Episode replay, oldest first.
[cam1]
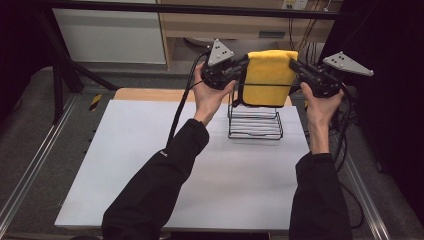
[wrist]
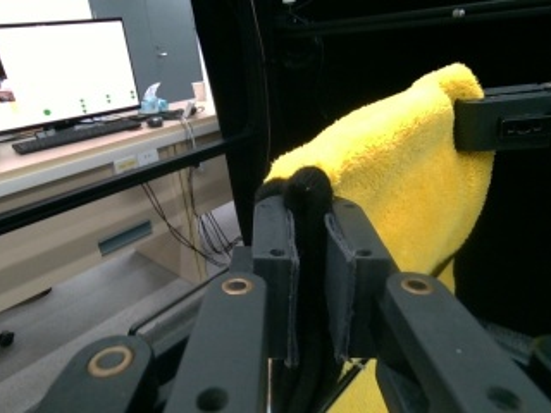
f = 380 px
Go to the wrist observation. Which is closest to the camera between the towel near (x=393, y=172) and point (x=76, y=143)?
the towel near (x=393, y=172)
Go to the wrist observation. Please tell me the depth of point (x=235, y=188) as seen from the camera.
roughly 1.43 m
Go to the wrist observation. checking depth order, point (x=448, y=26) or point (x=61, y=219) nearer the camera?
point (x=448, y=26)
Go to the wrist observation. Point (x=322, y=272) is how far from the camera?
roughly 0.10 m
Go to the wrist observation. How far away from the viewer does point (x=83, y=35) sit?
roughly 1.41 m
